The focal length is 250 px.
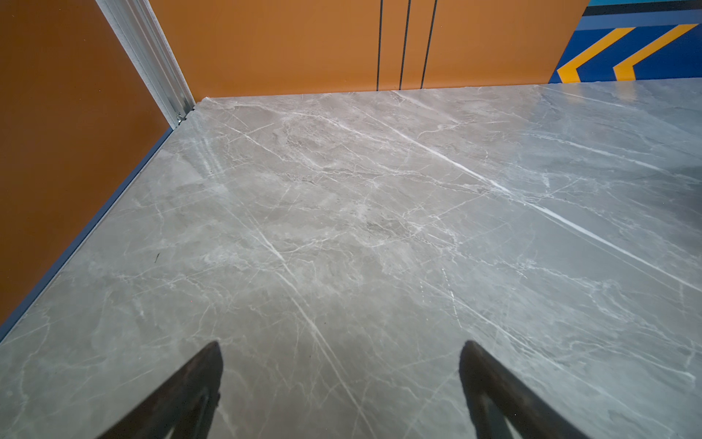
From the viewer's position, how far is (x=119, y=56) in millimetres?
309

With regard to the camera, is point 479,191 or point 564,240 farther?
point 479,191

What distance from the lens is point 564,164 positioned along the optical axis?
256 mm

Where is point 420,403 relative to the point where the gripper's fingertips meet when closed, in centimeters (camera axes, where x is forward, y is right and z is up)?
(4.2, 4.3, -4.6)

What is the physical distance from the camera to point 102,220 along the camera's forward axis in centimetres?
24.3

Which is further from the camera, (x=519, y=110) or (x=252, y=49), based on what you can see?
(x=252, y=49)

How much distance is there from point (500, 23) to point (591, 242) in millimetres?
314

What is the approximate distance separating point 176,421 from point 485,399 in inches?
3.74

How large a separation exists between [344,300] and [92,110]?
13.64 inches

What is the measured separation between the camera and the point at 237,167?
0.28m

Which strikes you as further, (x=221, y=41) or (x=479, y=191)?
(x=221, y=41)

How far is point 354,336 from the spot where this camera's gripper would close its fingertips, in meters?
0.07

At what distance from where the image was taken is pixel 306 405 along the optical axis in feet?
0.45

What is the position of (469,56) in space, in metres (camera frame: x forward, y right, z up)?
(0.376, 0.191, 0.228)

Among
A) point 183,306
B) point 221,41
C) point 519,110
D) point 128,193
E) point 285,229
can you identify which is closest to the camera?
point 183,306

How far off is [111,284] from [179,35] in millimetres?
346

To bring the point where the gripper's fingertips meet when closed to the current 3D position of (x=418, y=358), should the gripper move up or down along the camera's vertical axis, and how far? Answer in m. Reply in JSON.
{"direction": "down", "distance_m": 0.030}

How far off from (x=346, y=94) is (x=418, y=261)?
0.967 ft

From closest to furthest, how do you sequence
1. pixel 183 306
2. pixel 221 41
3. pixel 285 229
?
pixel 183 306
pixel 285 229
pixel 221 41

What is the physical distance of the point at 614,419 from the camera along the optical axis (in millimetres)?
128

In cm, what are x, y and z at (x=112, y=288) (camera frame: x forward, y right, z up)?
(19.1, -18.2, -5.3)

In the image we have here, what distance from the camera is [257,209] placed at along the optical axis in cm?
23.7

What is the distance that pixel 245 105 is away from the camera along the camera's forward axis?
0.39m

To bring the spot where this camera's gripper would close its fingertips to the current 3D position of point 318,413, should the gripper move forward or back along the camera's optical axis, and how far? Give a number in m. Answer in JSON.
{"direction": "forward", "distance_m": 0.042}

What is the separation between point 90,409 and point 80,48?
1.105 ft

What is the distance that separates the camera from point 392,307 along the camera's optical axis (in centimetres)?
17.0

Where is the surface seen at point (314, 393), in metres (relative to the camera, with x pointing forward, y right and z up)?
(0.142, -0.017, -0.095)
